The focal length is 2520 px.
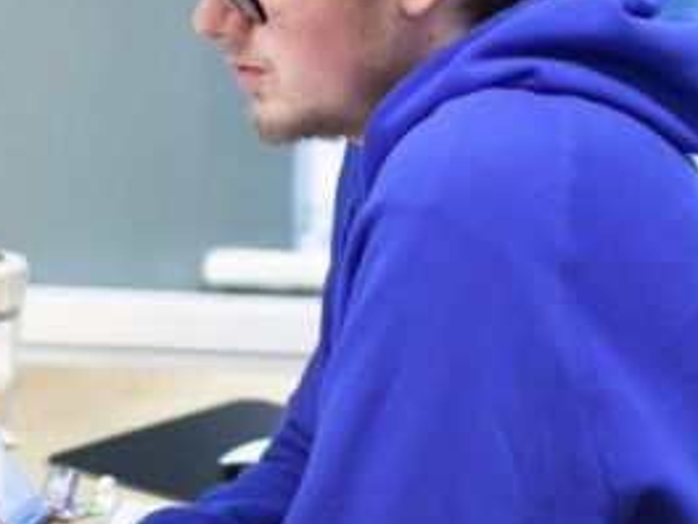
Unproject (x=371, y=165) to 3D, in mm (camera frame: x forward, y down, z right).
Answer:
(1559, -60, 14)

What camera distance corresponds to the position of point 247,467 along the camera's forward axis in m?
2.03

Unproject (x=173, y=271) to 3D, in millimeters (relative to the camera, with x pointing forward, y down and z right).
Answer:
(2633, 10, -184)

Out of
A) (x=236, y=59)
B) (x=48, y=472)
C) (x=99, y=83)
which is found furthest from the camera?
(x=99, y=83)

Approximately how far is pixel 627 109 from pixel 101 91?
1157mm

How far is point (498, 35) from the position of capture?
1.51 metres

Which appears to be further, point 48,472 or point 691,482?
point 48,472

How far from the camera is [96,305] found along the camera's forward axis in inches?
102

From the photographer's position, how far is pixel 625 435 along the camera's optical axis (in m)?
1.40

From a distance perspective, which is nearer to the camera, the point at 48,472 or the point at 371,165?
the point at 371,165

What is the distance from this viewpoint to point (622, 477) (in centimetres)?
140

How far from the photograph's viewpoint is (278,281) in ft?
8.58

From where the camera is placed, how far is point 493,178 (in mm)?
1408

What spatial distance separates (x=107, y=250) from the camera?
103 inches

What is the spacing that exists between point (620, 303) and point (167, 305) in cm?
121

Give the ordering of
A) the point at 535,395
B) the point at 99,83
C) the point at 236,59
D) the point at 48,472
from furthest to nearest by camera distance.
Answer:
the point at 99,83, the point at 48,472, the point at 236,59, the point at 535,395

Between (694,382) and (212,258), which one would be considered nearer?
(694,382)

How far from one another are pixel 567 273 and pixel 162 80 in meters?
1.23

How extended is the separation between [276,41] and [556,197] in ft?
1.02

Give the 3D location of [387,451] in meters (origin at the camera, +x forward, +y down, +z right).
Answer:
(1.40, 0.10, 0.02)

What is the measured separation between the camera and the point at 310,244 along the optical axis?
8.75ft

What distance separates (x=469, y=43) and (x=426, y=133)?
0.09m

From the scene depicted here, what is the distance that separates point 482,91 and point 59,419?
909mm
